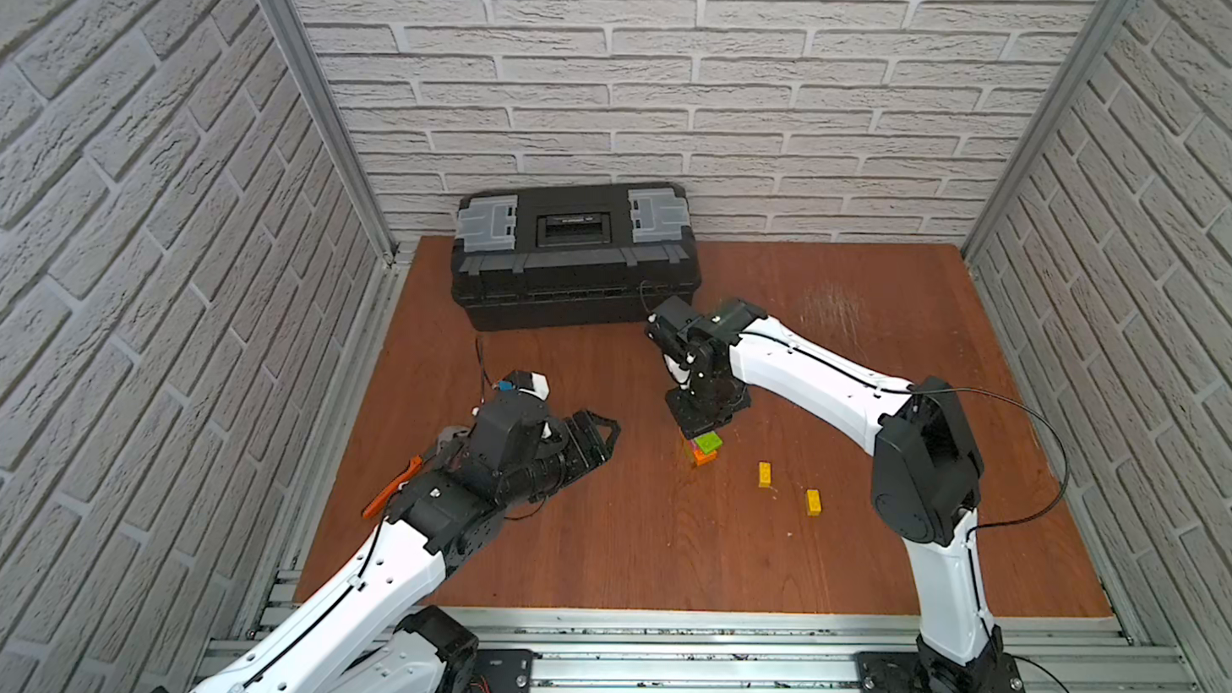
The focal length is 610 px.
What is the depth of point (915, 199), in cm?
117.6
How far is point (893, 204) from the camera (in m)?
1.189
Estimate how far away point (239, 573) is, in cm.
83.4
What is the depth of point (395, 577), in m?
0.495
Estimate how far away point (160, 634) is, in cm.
70.1
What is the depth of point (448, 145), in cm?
108.7
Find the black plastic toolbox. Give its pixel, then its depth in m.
(621, 253), 0.986 m
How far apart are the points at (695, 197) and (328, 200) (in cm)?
65.0
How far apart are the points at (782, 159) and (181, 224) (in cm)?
89.7
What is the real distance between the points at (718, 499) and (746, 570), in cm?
10.6
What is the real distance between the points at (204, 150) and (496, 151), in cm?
45.0
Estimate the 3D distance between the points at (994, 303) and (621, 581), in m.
0.894
